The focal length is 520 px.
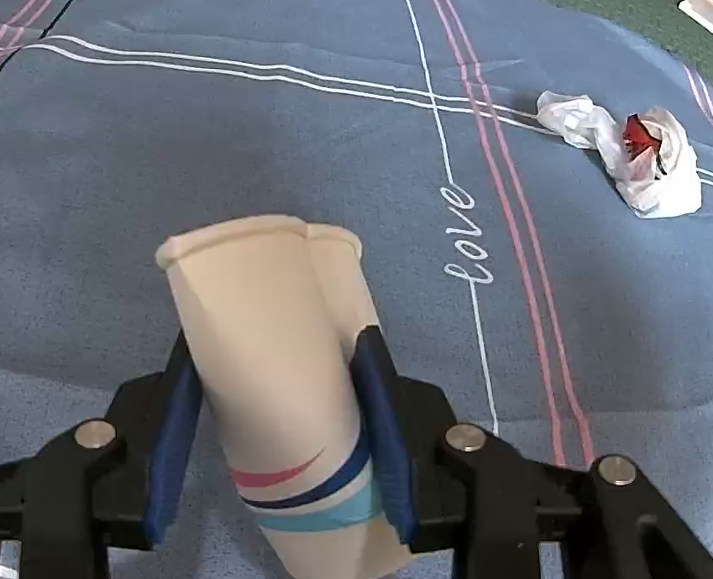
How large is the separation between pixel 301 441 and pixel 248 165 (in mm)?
188

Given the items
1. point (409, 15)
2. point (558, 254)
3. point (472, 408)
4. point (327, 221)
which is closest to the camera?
point (472, 408)

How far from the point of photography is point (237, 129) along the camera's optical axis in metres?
0.270

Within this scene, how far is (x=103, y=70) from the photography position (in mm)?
270

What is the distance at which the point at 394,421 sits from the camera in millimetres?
91

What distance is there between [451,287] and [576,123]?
0.511 feet

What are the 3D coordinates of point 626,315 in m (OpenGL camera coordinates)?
(0.153, -0.020, -0.263)

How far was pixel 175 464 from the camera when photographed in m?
0.081

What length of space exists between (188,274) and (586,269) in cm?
24.4

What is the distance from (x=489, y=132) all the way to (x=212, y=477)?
0.882ft

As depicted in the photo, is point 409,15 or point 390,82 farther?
point 409,15

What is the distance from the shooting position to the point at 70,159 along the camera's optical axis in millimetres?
227

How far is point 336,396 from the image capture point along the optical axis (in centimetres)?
10.4

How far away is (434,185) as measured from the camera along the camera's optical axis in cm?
28.2

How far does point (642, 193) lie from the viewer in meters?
0.303

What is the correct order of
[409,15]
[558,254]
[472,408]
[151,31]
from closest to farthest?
[472,408], [558,254], [151,31], [409,15]

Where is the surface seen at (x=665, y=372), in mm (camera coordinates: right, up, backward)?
(172, -51, -247)

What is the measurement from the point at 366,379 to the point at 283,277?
0.027m

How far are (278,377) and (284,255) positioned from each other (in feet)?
0.080

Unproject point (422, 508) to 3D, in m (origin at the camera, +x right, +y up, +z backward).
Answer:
(0.011, -0.034, -0.074)

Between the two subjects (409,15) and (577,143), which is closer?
(577,143)

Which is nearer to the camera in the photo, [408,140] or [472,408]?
[472,408]

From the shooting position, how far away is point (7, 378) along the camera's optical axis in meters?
0.162
